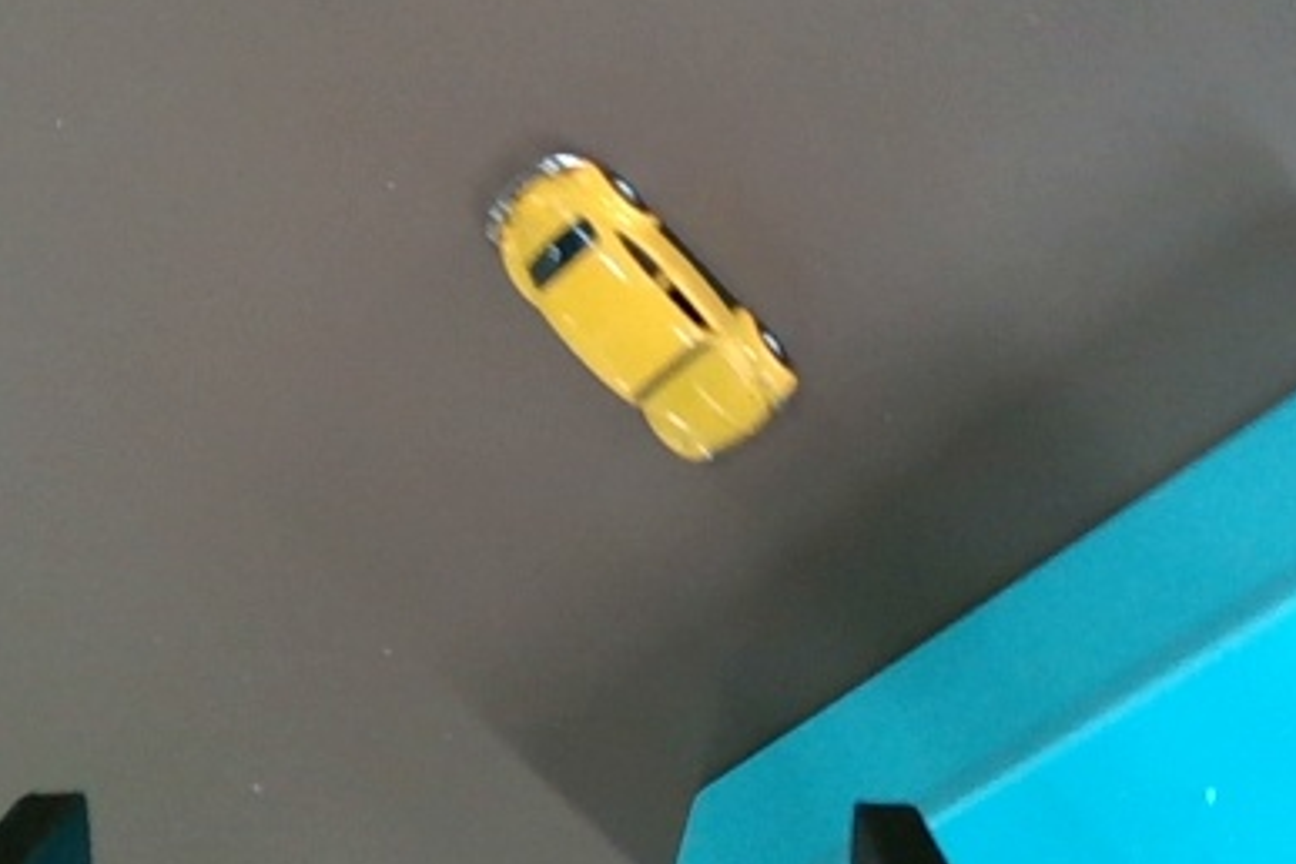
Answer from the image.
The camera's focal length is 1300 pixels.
Going by the picture alone, is the yellow beetle car up or down from the turquoise bin at pixel (x=1230, y=792)? Choose one.
A) up
B) down
A
From the camera's view, compared with the yellow beetle car, is the turquoise bin at pixel (x=1230, y=792) right or left?
A) left
B) right
B
Is the yellow beetle car less wide than 3 inches?
A) Yes
B) No
A
